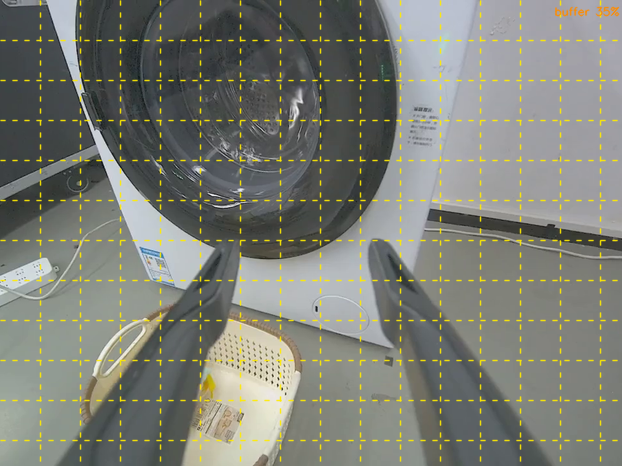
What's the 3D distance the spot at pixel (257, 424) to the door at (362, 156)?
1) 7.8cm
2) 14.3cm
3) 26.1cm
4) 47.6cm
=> 4)
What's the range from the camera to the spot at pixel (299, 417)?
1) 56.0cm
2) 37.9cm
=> 1)
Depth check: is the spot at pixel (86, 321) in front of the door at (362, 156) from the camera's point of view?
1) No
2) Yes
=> 1)
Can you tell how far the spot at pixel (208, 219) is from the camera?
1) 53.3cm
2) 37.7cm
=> 1)
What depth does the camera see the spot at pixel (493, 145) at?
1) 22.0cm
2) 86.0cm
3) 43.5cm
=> 2)
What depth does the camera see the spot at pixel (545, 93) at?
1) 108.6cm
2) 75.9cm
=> 2)
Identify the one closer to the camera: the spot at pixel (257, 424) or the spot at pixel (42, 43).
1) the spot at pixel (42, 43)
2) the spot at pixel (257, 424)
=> 2)
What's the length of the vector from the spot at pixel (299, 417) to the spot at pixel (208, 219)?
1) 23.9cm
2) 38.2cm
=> 2)
